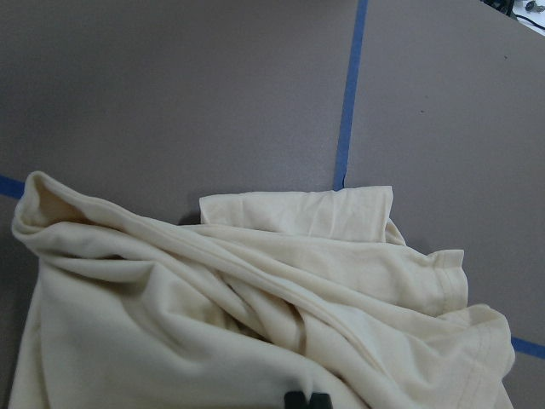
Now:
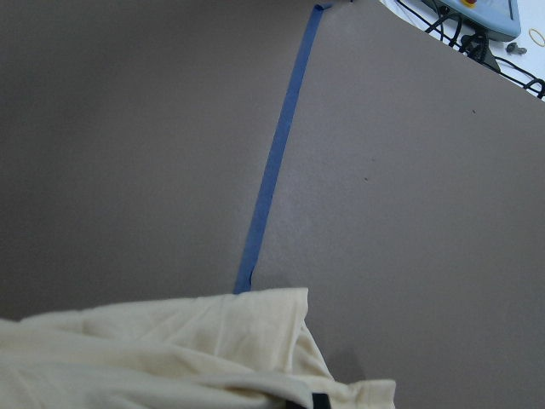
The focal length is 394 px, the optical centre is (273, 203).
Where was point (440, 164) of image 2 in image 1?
[480, 100]
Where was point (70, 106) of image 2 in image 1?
[196, 53]
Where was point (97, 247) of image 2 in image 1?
[234, 157]
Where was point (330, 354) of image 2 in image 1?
[407, 239]
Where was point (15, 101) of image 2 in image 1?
[158, 50]
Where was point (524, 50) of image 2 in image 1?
[543, 8]
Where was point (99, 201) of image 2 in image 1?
[229, 124]
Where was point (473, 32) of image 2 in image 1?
out of view
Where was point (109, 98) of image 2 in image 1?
[222, 47]
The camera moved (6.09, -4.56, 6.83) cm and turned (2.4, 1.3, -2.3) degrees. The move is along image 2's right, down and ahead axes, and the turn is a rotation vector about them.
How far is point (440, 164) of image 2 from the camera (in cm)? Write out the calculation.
Match in image 1: (480, 100)
Lens distortion: small
Corrected for the turn = (480, 100) rotated by (-2.4, -1.3, 2.3) degrees = (470, 127)
Shift in y = 127 - 164 = -37 px
Pixels from centre = 127 - 203 = -76 px
Depth = (focal length · move down - pixels from centre · move ahead) / shift = (394 · (-4.56) - (-76) · 6.83) / (-37) = (-1796.64 - (-519.08)) / (-37) = -1277.56 / (-37) = 34.5 cm
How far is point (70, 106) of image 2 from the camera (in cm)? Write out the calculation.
Match in image 1: (196, 53)
Lens distortion: small
Corrected for the turn = (196, 53) rotated by (-2.4, -1.3, 2.3) degrees = (194, 68)
Shift in x = 194 - 70 = 124 px
Pixels from centre = 194 - 273 = -79 px
Depth = (focal length · move right - pixels from centre · move ahead) / shift = (394 · 6.09 - (-79) · 6.83) / 124 = (2399.46 - (-539.57)) / 124 = 2939.03 / 124 = 23.7 cm
